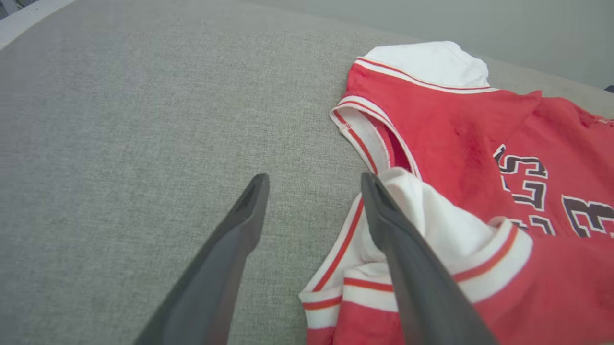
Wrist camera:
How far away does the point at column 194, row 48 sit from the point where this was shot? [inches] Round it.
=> 9 in
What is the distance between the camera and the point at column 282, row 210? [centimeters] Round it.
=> 15 cm
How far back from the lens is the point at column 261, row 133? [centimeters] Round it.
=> 18 cm
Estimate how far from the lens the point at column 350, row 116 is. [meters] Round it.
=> 0.19 m
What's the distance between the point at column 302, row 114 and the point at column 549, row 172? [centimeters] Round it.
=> 23 cm
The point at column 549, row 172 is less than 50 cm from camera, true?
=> yes
